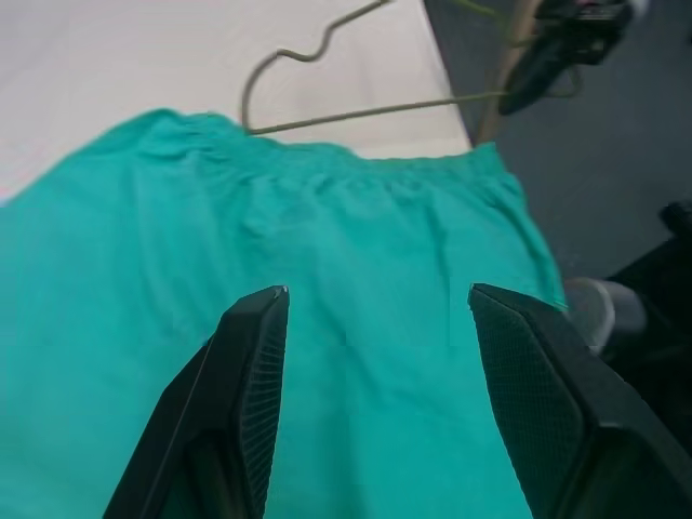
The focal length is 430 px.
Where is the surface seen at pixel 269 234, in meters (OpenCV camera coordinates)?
(-0.044, -0.016, 0.245)

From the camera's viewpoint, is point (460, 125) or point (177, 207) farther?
point (460, 125)

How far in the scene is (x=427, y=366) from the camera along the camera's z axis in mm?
210

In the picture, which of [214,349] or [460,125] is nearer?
[214,349]

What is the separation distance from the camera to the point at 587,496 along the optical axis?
0.206 ft

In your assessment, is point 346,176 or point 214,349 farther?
point 346,176

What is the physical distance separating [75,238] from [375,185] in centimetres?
17.5

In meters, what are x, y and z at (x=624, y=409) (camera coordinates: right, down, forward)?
(0.040, 0.021, 0.060)

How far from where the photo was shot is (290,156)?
28.5 centimetres

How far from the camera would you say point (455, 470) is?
0.188 m

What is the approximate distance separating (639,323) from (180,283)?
413 mm

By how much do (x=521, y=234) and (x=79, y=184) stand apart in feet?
0.902

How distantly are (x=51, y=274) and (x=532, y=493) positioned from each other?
0.233 metres

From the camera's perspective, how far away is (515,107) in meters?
0.339

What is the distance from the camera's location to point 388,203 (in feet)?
0.869

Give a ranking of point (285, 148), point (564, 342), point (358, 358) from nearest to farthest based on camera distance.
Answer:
point (564, 342) → point (358, 358) → point (285, 148)

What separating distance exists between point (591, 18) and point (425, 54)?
177 millimetres

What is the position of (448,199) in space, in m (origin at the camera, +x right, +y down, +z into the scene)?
(0.062, -0.038, 0.262)

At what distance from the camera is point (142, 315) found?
0.208m

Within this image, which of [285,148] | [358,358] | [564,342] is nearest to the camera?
[564,342]

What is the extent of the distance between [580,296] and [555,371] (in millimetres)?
393

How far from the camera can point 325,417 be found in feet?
0.634

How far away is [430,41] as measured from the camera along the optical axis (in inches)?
17.79
